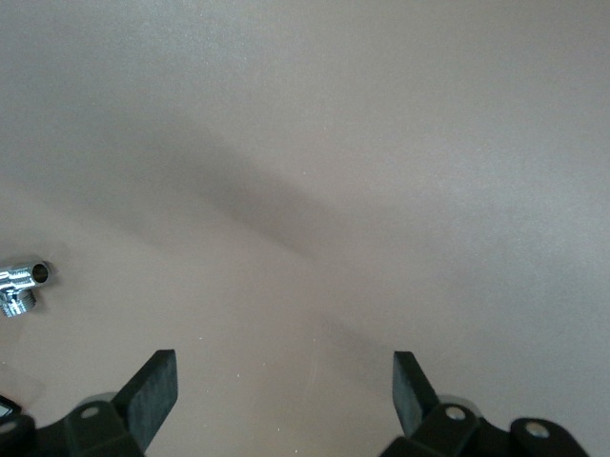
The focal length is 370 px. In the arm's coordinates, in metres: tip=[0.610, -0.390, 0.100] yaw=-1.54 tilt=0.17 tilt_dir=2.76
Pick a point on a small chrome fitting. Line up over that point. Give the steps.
Small chrome fitting: pixel (22, 278)
Where the gripper would land: (303, 283)
Error right in the picture ≈ -0.202 m
Error up in the picture ≈ 0.008 m
Picture right, in the arm's axes = (cos(yaw), sin(yaw)) = (cos(-1.54), sin(-1.54)) = (0.031, -1.000)
Picture up, in the arm's axes = (-sin(yaw), cos(yaw)) = (1.000, 0.031)
Move = error right × picture right + error up × picture up = -0.202 × (0.031, -1.000) + 0.008 × (1.000, 0.031) = (0.002, 0.202) m
Goal = tip + move = (0.610, -0.390) + (0.002, 0.202) = (0.612, -0.188) m
Length of the move = √(0.002² + 0.202²) = 0.202 m
Lined up already (within 0.02 m)? 0.202 ≥ 0.02, so no
